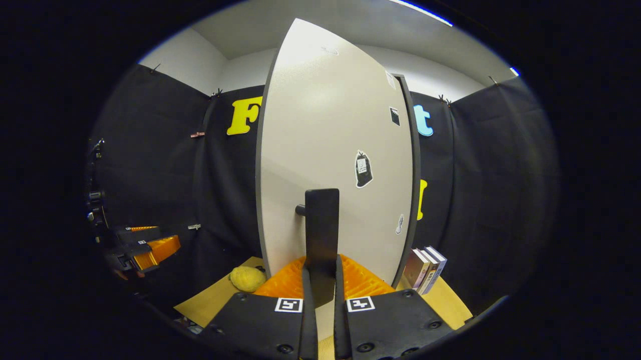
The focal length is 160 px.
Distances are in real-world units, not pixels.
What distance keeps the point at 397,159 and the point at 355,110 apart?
0.491ft

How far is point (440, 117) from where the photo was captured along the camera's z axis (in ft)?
2.70

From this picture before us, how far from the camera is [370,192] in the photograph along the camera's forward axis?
0.23 metres

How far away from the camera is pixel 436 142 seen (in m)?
0.84

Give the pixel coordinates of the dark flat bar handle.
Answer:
[321, 235]

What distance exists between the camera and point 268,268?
136 mm

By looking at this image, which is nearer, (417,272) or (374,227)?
(374,227)

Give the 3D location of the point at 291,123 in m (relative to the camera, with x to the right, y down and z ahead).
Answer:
(-0.030, -0.069, 0.149)

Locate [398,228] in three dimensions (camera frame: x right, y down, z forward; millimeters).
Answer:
(172, 113, 316)

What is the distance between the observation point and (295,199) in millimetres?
152

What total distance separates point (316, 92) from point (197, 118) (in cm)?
113.4

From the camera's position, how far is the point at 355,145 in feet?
0.66

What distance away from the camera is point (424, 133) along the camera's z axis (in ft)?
2.76

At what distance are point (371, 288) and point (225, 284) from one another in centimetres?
84.3

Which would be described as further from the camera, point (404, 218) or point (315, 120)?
point (404, 218)

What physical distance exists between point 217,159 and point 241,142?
0.636ft

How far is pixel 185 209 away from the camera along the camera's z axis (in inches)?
30.21
